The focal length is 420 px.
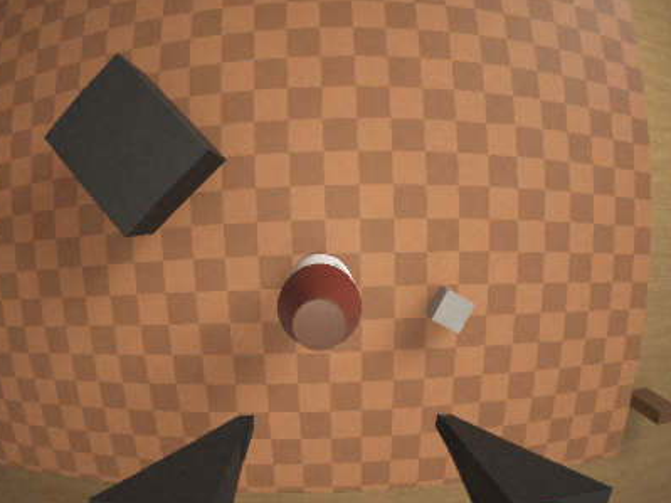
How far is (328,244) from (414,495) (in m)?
1.362

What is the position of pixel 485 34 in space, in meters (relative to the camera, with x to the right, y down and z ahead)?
(0.151, -0.224, 0.378)

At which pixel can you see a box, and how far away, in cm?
(132, 148), 31.3 cm

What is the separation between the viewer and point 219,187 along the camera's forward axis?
38.2cm

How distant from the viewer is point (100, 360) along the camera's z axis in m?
0.390

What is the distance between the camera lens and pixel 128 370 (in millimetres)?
392

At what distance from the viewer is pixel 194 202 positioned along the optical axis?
0.382m

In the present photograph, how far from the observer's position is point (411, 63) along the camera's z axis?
378 millimetres

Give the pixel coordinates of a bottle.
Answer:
[320, 313]

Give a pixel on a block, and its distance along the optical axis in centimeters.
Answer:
[449,308], 37.0 centimeters

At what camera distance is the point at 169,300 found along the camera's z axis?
38.8cm

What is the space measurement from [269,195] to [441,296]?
0.181 metres

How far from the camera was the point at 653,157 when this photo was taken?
1295 mm

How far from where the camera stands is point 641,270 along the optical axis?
402 millimetres

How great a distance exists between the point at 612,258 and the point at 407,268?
23.8 cm

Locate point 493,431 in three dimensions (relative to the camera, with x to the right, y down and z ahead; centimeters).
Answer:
(17.5, 19.2, 41.0)
